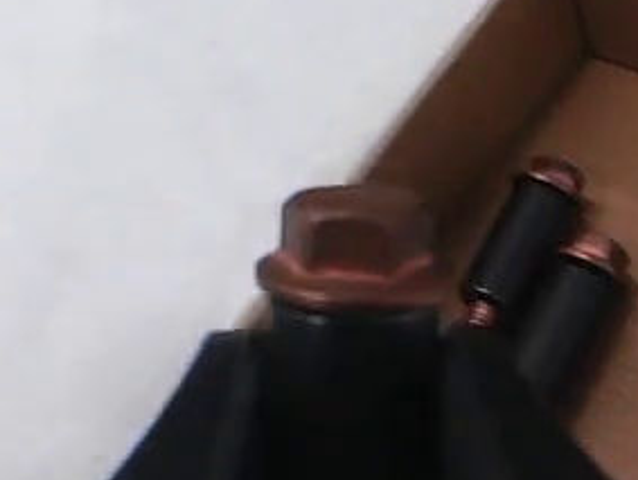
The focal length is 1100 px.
Comparing the spot at (492, 469) and the spot at (476, 212), the smaller distance from the camera belongs to the spot at (492, 469).
Relative to the camera, the spot at (465, 125) is deeper than the copper bolt seen at (355, 246) by 7in.
Of the two, the spot at (98, 55) and the spot at (501, 237), the one nearest the camera is the spot at (501, 237).
Seen from the camera, of the spot at (359, 147) and the spot at (571, 291) the further one is the spot at (359, 147).
